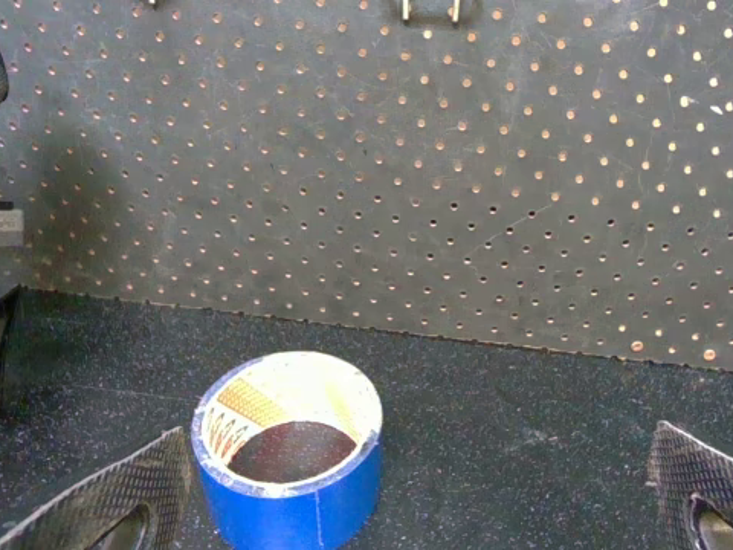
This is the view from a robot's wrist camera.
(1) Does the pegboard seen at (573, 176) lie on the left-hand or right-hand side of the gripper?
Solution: That's right.
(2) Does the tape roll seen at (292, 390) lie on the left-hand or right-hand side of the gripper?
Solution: That's left.
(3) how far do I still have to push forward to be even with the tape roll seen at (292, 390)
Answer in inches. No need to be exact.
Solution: 6 inches or so.
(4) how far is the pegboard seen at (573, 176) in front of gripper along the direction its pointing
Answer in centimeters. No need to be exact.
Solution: 24 centimeters more.
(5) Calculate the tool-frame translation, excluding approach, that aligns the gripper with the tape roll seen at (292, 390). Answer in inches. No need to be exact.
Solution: It's 3 inches to the left and 5 inches down.
